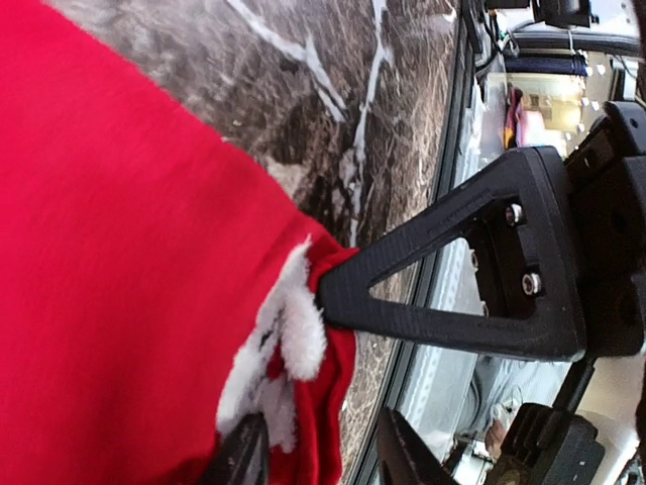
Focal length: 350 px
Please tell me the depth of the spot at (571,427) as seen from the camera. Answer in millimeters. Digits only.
74

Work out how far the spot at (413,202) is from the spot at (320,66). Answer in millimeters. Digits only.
102

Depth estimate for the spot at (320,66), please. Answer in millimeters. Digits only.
102

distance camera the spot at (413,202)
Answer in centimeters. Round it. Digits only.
18

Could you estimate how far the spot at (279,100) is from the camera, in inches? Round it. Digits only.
4

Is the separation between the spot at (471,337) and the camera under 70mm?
Nope.

